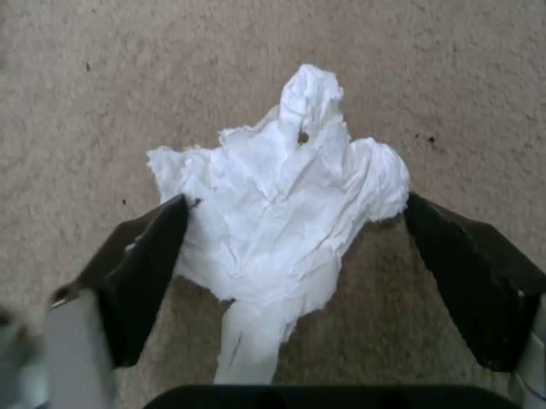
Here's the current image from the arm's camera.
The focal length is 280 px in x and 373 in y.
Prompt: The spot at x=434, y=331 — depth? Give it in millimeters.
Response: ~106 mm

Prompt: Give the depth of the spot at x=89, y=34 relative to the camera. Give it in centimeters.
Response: ~13.8 cm

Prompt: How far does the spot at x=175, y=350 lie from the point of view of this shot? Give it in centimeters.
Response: ~10.4 cm

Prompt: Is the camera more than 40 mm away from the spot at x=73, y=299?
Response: yes

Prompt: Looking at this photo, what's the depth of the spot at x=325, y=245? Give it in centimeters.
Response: ~10.3 cm

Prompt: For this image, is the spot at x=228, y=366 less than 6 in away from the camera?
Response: yes

